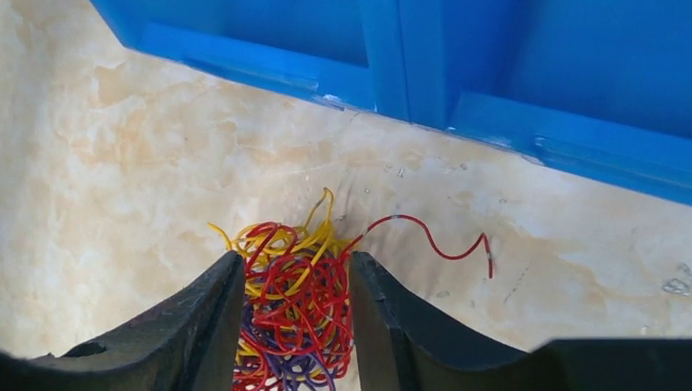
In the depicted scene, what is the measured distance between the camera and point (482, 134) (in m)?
0.15

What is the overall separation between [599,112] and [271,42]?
0.527 ft

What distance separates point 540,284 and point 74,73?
32.6 centimetres

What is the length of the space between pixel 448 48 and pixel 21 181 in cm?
35.4

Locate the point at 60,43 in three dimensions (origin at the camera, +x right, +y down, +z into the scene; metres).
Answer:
(-0.211, -0.113, 0.323)

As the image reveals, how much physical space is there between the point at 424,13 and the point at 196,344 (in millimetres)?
95

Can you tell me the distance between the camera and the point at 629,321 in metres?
0.18

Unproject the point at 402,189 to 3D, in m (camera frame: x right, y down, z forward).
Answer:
(0.026, -0.003, 0.221)

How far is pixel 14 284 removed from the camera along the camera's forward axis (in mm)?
345

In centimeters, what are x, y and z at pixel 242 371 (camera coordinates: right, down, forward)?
(-4.8, 8.2, 21.1)

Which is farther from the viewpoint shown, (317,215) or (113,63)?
(113,63)

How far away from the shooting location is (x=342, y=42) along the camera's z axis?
0.23 m

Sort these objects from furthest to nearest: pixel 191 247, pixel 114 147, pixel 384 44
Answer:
1. pixel 114 147
2. pixel 191 247
3. pixel 384 44

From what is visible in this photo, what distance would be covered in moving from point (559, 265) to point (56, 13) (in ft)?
1.21

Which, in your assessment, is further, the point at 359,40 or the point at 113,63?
the point at 113,63

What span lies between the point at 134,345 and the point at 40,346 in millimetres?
340

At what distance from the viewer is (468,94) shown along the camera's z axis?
0.506 ft

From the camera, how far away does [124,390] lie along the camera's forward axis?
0.153 feet

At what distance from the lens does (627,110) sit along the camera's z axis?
7.24 inches

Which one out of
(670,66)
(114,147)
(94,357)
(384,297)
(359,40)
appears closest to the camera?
(94,357)

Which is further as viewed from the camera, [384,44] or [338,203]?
[338,203]

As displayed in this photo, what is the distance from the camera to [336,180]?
0.770 ft

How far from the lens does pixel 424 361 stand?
0.211ft
